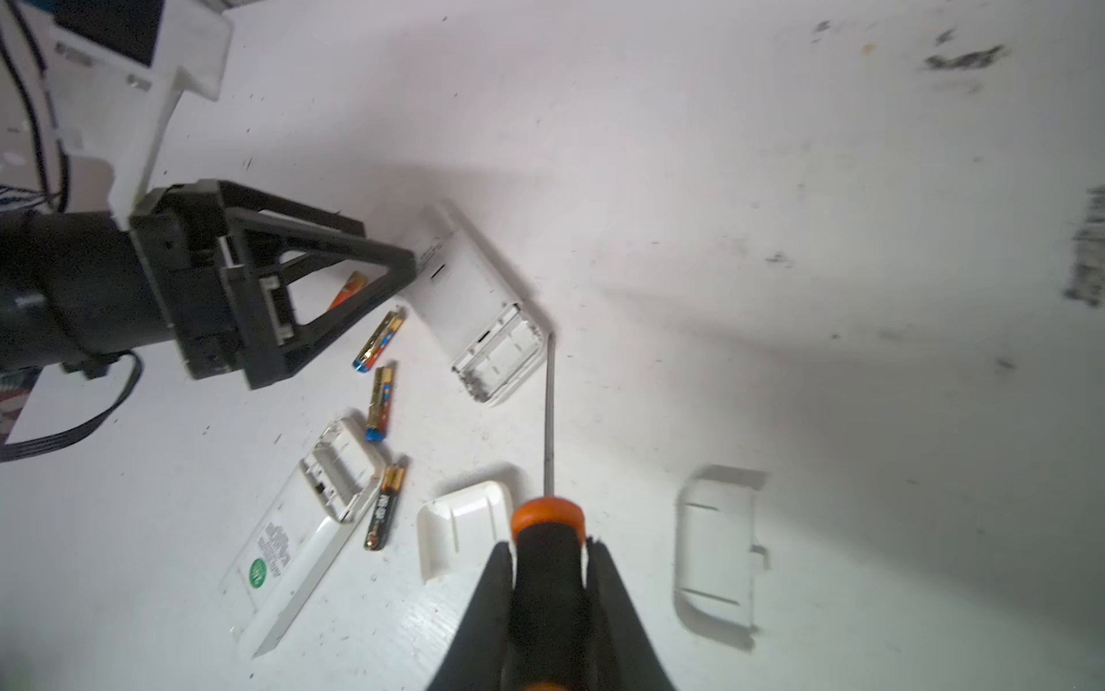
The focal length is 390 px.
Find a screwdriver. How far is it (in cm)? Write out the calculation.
Location: (548, 516)
Edge pixels: (514, 512), (582, 512)
Apparent span = 582 - 514 = 68 px
Physical span ≈ 1.6 cm
Depth = focal length × physical span / apparent span = 390 × 1.6 / 68 = 9.2 cm
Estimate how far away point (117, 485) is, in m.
0.34
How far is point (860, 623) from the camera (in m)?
0.14
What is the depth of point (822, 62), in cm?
19.8
